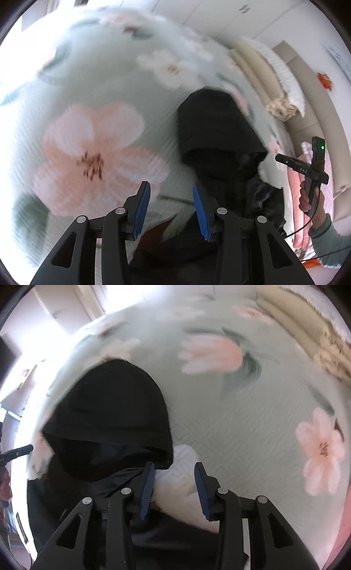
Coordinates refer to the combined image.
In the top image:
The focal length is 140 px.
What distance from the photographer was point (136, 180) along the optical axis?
0.631ft

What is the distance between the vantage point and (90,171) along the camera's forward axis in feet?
0.536

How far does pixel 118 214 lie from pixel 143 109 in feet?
0.695

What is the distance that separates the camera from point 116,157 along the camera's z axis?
191 mm

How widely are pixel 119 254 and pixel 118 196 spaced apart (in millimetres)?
141

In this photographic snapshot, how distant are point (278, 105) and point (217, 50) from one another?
0.542 m

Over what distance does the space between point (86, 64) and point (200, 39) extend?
2.442 feet

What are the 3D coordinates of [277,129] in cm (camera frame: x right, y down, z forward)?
(67.5, -13.2, 69.2)

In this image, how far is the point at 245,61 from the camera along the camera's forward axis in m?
0.732

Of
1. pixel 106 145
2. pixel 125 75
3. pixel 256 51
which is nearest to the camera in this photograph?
pixel 106 145

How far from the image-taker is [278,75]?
55.8cm

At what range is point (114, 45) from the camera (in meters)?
0.277

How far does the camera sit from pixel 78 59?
0.679 ft

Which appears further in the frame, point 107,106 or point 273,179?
point 273,179

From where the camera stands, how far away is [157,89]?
0.283 metres

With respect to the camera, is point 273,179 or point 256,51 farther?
point 256,51

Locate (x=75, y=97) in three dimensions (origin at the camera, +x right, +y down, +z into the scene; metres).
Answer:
(-0.174, -0.092, 0.184)
